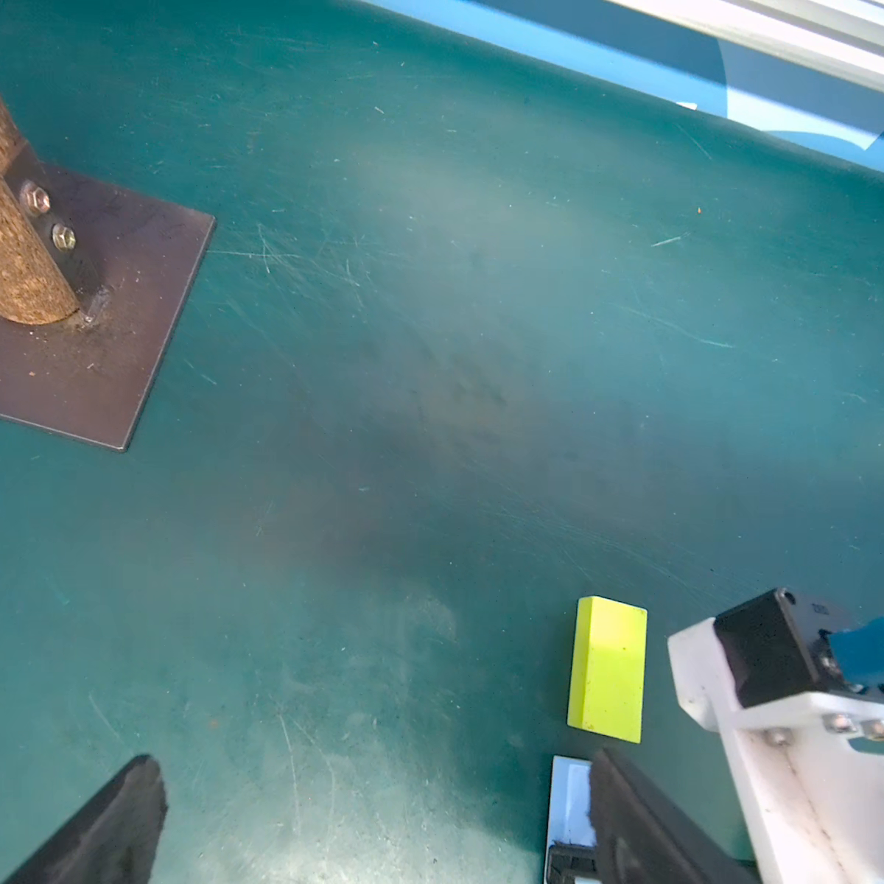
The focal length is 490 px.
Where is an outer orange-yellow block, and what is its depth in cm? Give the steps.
Pixel: (611, 628)
Endpoints: (572, 666), (643, 672)
Size in the image = √((643 - 572)² + (672 - 666)²) = 71 px
True size ≈ 3.3 cm
Depth = focal length · true size / size in the image = 490 · 3.3 / 71 = 22.8 cm
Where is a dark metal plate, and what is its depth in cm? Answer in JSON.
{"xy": [66, 376], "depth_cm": 24.9}
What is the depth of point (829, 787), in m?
0.139
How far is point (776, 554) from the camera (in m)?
0.281
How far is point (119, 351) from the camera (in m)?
0.256
